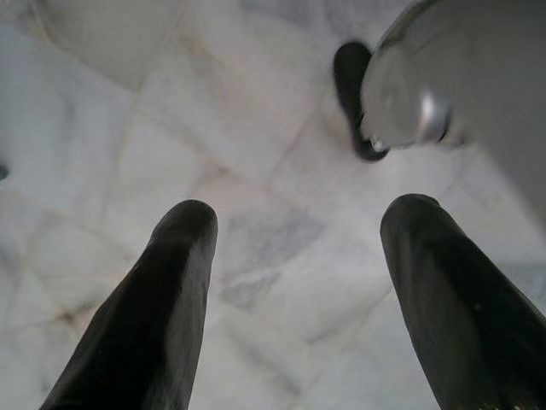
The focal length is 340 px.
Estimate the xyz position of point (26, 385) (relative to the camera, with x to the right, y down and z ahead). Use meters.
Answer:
(-0.606, 0.423, 0.821)

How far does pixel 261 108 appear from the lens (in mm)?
560

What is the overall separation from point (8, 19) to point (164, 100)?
0.27m

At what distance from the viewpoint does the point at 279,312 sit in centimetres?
68.0

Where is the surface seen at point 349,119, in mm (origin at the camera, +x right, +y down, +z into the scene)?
(118, -147, 561)

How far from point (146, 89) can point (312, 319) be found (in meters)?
0.52

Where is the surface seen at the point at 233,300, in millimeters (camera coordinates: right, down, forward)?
(-87, 180, 677)

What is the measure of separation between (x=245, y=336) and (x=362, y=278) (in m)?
0.27

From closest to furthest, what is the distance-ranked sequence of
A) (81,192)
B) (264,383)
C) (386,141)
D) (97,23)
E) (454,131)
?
(454,131), (386,141), (97,23), (81,192), (264,383)

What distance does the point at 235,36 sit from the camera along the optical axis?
52.8 centimetres

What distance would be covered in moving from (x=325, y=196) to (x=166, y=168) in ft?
0.93

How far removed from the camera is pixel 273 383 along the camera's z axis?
0.74 m

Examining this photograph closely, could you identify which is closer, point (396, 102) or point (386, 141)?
point (396, 102)

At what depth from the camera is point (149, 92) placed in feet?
1.84

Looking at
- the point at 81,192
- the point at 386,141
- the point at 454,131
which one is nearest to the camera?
the point at 454,131

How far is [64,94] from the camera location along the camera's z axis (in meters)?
0.57

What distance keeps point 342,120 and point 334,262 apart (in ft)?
0.85

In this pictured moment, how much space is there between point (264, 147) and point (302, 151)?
2.51 inches

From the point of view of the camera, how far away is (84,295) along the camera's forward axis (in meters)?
0.70

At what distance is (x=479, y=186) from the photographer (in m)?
0.58

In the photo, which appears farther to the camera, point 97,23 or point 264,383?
point 264,383

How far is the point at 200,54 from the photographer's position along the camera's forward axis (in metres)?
0.54

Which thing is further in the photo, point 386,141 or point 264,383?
point 264,383
